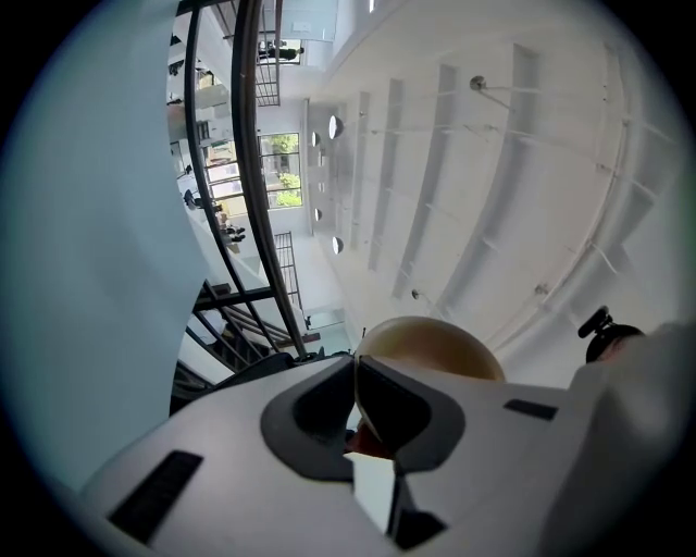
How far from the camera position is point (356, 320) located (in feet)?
14.98

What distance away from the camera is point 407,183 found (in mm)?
3475

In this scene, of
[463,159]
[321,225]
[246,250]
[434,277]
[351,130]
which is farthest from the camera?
[321,225]

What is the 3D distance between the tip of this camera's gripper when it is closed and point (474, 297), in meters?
3.12

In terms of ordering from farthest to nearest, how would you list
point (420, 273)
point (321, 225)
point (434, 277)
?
1. point (321, 225)
2. point (420, 273)
3. point (434, 277)

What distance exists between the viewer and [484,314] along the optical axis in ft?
7.33

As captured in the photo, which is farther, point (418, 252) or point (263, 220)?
point (418, 252)

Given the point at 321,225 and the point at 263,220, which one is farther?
the point at 321,225

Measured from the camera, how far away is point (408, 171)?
3.33m

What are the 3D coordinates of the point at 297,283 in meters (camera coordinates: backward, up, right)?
(-5.534, -0.211, -1.860)

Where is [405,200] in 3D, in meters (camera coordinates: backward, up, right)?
(-3.700, 1.870, 1.311)

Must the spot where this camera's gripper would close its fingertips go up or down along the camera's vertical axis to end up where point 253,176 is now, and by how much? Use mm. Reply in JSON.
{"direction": "up", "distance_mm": 421}

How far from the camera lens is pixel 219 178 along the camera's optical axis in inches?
198.16

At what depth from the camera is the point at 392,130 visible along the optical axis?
3.19 m

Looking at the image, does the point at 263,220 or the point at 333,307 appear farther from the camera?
the point at 333,307

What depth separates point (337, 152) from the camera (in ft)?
17.84

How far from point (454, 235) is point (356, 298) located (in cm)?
332.1

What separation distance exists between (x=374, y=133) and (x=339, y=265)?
4.50 m

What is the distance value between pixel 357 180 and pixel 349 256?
289.4 centimetres

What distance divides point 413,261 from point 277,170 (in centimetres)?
658.3

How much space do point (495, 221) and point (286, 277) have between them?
5.86m

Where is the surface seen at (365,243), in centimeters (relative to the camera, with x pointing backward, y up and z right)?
(-571.8, 120.8, 51.8)

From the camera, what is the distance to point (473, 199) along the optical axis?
2147 mm

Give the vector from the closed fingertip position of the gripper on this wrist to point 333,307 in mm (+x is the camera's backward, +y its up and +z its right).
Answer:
(-5006, -895, -572)

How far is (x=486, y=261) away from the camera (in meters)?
2.12

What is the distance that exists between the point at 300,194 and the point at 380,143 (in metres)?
4.31

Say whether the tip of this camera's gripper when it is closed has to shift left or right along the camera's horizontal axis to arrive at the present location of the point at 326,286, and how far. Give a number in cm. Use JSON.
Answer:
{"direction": "left", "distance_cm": 83.3}
